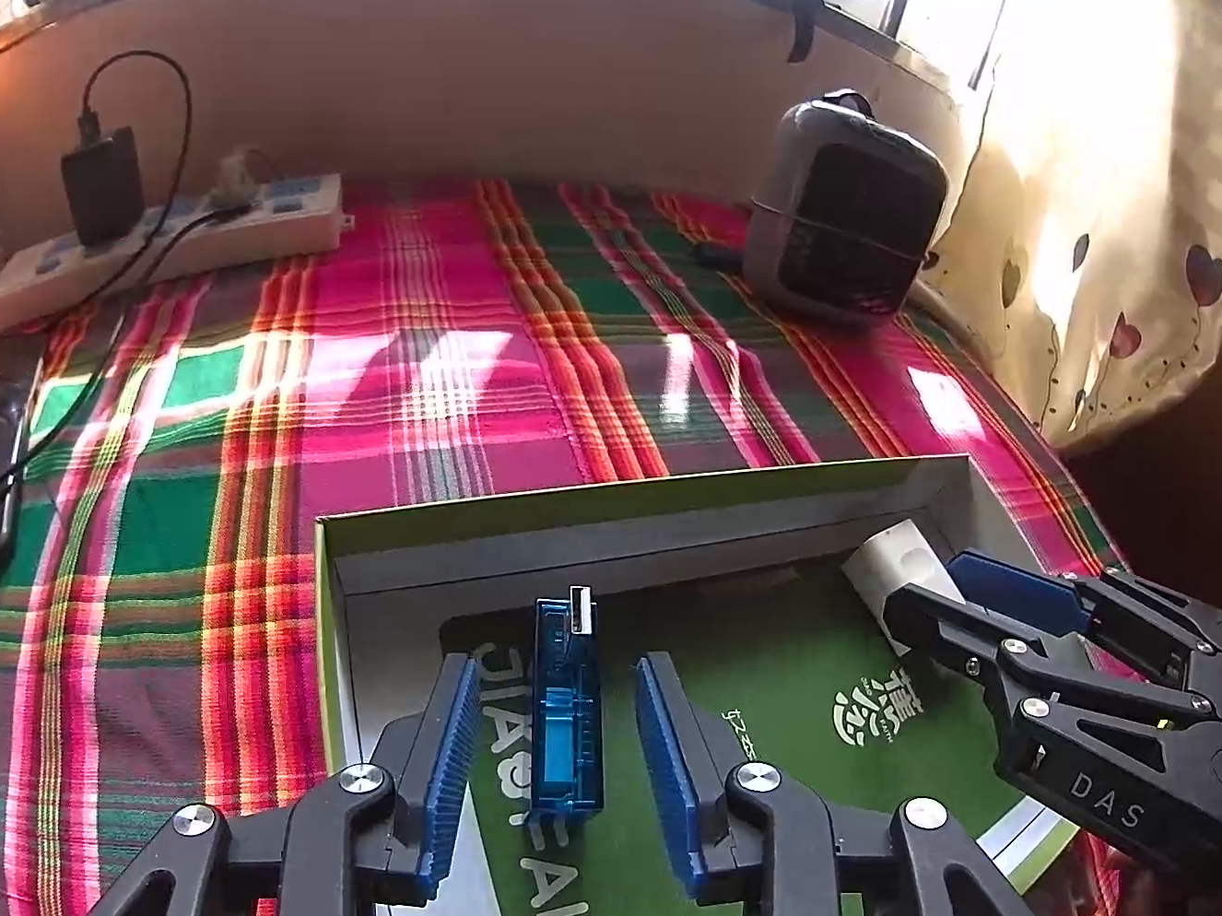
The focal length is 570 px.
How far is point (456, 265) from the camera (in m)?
0.281
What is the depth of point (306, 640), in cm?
14.4
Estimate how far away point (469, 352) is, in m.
0.230
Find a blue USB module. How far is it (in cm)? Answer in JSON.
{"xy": [566, 789], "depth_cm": 11.1}
